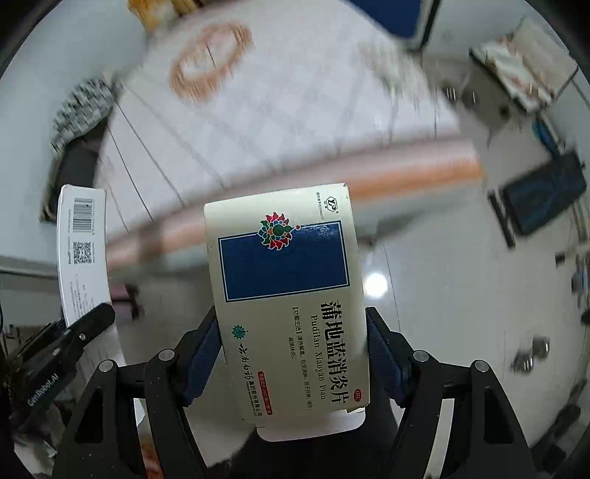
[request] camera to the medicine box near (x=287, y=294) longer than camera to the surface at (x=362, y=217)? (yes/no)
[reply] No
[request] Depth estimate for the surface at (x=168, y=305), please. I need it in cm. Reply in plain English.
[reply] Around 107cm.
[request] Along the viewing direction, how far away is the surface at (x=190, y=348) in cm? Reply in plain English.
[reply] Depth: 8cm.
